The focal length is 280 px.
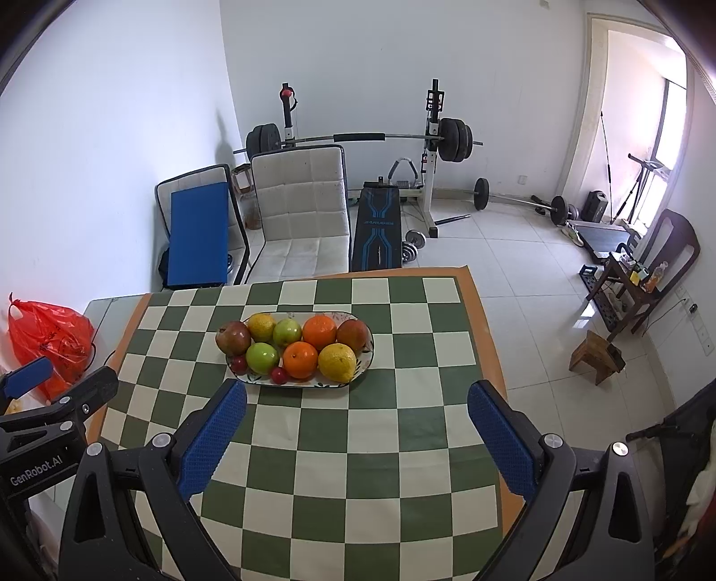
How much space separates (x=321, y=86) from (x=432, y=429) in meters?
2.199

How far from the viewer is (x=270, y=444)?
0.395 meters

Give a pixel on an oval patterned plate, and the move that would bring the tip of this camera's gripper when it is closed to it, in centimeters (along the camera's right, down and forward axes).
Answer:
(370, 355), offset (2.4, 5.2, 34.3)

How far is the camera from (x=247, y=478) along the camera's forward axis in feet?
1.164

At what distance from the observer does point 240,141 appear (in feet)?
6.051

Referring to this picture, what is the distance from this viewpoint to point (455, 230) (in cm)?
198.9

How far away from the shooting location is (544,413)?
3.410 feet

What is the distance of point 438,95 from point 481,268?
121.6 centimetres

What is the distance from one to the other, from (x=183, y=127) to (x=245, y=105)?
2.592ft

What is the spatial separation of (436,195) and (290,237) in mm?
1645

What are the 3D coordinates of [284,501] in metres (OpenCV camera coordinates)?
(-0.109, 0.304, 0.333)

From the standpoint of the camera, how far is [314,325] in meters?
0.483

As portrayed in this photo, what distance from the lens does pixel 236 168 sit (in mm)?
1799

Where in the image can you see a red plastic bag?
(49, 339)

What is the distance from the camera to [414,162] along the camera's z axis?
6.573ft

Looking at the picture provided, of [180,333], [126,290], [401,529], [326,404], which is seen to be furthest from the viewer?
[126,290]

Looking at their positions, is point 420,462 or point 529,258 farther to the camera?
point 529,258

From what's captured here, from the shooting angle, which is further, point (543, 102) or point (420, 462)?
point (543, 102)

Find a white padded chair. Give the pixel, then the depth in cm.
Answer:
(302,209), 114.9 cm

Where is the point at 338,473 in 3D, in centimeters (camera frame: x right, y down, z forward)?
(-2.6, 26.0, 36.5)
